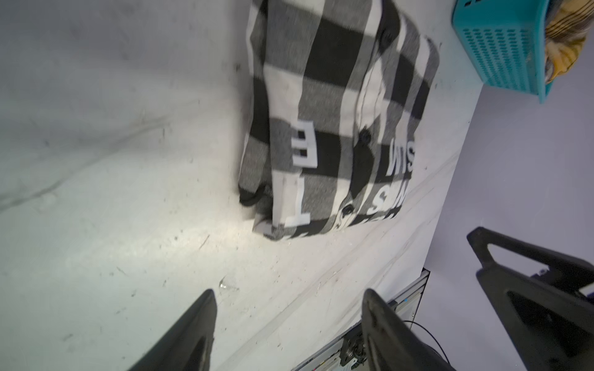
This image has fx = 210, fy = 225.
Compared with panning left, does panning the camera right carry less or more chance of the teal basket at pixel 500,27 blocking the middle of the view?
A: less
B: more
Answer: B
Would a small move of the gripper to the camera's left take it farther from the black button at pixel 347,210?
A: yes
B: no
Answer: A
